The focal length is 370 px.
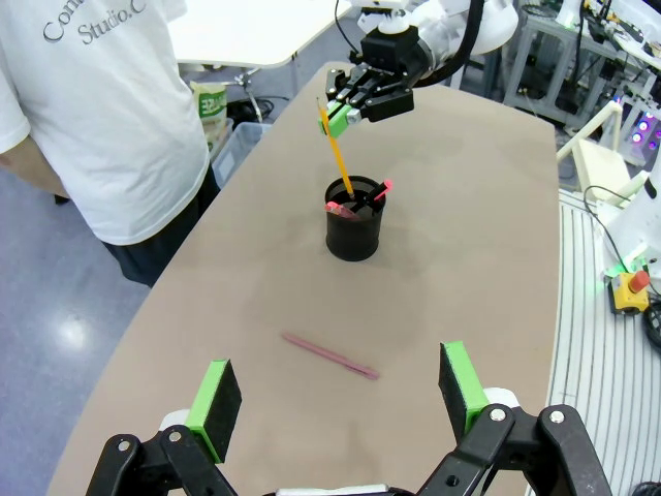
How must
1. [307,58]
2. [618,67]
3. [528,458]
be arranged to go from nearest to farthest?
1. [528,458]
2. [618,67]
3. [307,58]

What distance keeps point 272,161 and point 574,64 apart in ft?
7.75

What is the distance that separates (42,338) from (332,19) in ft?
6.20

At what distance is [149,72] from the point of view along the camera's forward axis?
0.51m

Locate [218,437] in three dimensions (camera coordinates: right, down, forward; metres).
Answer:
(-0.039, 0.061, 0.113)

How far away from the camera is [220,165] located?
182.7cm

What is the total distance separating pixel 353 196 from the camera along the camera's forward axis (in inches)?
20.80

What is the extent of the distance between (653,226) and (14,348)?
250.7 cm

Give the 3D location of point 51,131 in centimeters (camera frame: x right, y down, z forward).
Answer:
(-43.0, -19.0, 43.5)

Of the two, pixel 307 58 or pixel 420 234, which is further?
pixel 307 58

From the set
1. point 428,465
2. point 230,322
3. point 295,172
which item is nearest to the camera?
point 428,465

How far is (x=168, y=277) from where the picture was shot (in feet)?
1.79

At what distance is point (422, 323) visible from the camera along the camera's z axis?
0.51 metres

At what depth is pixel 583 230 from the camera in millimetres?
767

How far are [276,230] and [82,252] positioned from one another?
1.66 metres

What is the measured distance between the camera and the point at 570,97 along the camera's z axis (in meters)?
2.04

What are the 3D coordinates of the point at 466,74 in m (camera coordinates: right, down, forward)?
(1.010, -1.370, 2.489)

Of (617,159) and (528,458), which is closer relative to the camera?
(528,458)

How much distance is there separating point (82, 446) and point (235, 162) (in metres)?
1.72

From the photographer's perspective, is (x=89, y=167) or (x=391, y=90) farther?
(x=89, y=167)

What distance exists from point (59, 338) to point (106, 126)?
147.4 cm

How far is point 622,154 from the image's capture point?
200.5 cm

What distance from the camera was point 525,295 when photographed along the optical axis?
53.1cm
